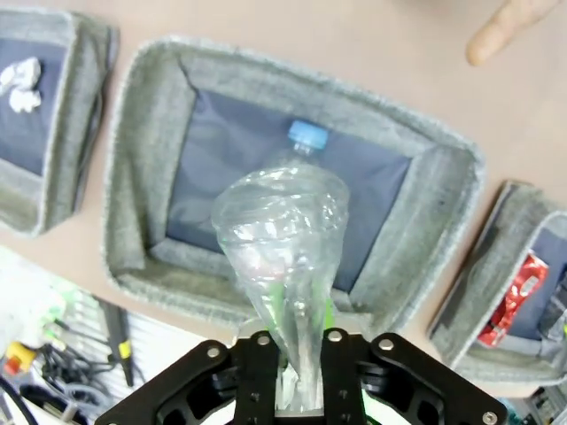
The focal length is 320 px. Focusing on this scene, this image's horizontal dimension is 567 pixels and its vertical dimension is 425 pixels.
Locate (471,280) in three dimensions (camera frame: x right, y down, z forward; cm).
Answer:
(20.8, 6.5, 31.0)

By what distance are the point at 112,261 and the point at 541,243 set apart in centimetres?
48.4

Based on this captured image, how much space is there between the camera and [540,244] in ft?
1.04

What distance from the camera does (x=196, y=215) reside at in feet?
1.04

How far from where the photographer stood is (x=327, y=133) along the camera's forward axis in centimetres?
28.7

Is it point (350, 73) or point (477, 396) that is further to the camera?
point (350, 73)

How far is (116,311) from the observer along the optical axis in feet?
1.69

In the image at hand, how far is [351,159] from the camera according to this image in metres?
0.29

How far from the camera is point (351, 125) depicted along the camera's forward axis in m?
0.28

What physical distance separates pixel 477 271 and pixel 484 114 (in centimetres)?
16.7

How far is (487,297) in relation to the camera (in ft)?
0.89

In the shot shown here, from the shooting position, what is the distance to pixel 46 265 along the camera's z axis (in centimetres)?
35.6

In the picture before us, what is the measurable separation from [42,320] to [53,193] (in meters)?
0.40

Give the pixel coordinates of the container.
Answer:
(289, 240)

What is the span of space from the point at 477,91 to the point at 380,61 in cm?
10.9

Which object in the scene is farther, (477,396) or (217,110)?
(217,110)

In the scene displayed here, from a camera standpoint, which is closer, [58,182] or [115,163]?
[115,163]

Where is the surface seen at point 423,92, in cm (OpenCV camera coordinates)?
(13.7, -12.4, 27.6)
